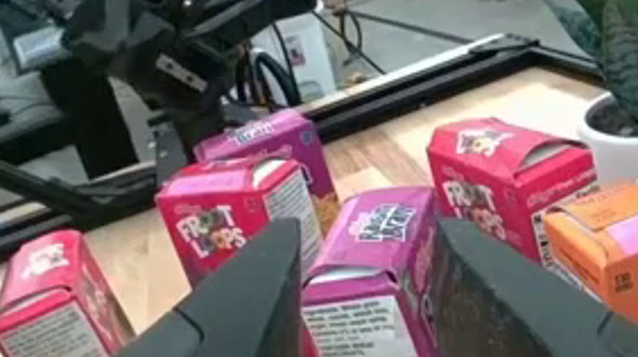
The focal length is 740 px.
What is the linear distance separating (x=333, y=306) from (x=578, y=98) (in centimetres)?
53.8

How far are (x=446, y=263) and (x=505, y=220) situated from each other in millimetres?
235

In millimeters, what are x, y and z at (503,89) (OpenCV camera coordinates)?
(204, -100, 812)

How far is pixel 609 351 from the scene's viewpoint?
0.222ft

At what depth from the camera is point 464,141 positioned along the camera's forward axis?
1.139 ft

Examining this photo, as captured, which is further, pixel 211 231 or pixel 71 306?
pixel 211 231

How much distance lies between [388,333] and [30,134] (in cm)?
108.6

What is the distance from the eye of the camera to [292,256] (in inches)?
3.55

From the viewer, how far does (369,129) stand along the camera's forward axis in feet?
2.80

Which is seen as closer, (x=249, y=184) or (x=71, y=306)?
(x=71, y=306)

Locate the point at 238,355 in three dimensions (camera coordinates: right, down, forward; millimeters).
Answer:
(-7, 16, 66)

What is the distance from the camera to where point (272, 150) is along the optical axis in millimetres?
445

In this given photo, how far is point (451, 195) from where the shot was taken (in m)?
0.36

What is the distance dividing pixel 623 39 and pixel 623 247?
8.17 inches

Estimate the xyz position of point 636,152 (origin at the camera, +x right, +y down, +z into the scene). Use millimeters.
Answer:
(175, -15, 407)

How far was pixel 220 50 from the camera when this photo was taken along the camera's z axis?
1.977ft

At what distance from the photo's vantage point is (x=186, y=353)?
66 millimetres

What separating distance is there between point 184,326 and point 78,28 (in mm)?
517

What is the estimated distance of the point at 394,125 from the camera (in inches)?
33.21

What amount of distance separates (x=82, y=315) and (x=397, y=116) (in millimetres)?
588
